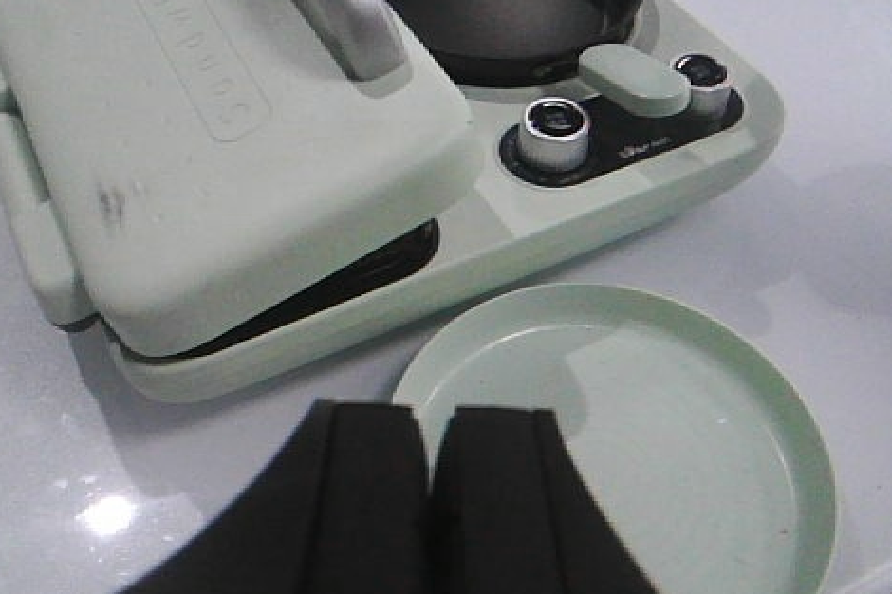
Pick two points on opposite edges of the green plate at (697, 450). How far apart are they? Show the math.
Real span ≈ 17.8 cm
Opposite edges: (472, 310), (825, 573)
Span in pixels = sqrt((825 - 472)^2 + (573 - 310)^2) = 440 px
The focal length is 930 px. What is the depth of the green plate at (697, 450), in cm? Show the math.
Distance = focal length * real span / span in pixels = 930 * 17.8 / 440 = 37.6 cm
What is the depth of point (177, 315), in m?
0.344
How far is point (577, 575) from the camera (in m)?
0.082
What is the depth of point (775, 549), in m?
0.372
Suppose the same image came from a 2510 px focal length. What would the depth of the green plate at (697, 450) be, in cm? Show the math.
Distance = focal length * real span / span in pixels = 2510 * 17.8 / 440 = 101.5 cm
